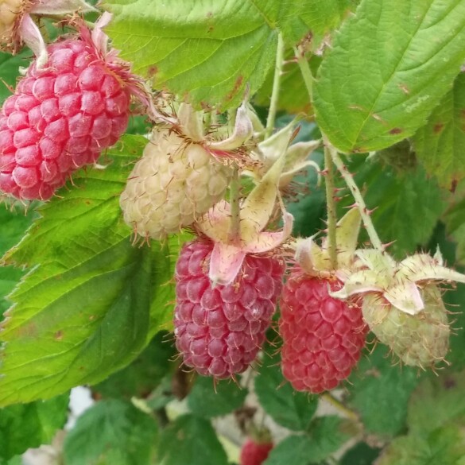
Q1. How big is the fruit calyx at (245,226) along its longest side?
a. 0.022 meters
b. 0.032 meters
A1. b.

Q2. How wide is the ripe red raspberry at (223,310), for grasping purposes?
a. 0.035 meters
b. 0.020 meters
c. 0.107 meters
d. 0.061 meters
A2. b.

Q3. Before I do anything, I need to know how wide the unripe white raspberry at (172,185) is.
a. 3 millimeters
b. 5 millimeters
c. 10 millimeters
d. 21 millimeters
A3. d.

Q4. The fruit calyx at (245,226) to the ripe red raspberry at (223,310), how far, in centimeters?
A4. 1.8 centimeters

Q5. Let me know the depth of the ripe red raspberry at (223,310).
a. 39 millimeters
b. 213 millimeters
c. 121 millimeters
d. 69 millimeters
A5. b.

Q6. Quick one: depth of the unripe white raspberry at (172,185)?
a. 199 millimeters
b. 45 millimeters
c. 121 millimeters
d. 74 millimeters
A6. a.

